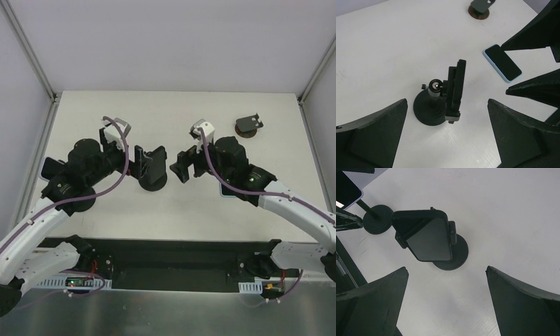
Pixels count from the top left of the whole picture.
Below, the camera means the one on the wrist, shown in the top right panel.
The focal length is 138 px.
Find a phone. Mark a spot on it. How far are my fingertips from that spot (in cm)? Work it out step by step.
Where the fingertips would meet: at (447, 101), depth ≈ 14.9 cm
Phone: at (502, 63), depth ≈ 48.5 cm
Ahead = object depth - fingertip depth = 48.5 - 14.9 = 33.6 cm
Right of the fingertips ≈ 19.2 cm
Down from the fingertips ≈ -9.9 cm
Straight-line distance = sqrt(ahead^2 + right^2 + down^2) = sqrt(33.6^2 + 19.2^2 + (-9.9)^2) = 39.9 cm
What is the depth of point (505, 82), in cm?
46.7
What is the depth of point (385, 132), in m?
0.098
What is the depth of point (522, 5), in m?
0.642
